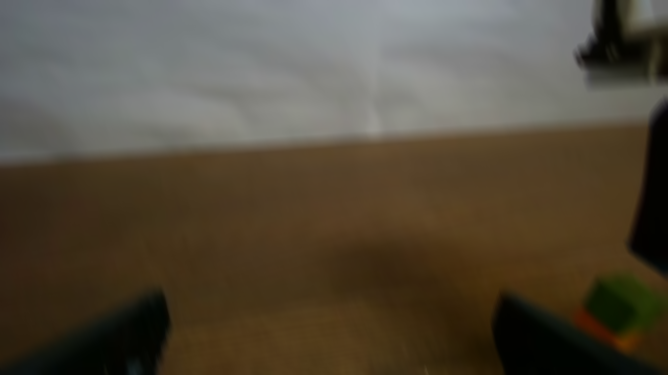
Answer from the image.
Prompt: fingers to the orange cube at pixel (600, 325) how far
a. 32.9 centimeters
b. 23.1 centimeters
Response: b

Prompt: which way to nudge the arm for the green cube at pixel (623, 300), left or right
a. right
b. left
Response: a

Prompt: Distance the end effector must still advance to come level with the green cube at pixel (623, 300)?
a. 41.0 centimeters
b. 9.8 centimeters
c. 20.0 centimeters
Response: b

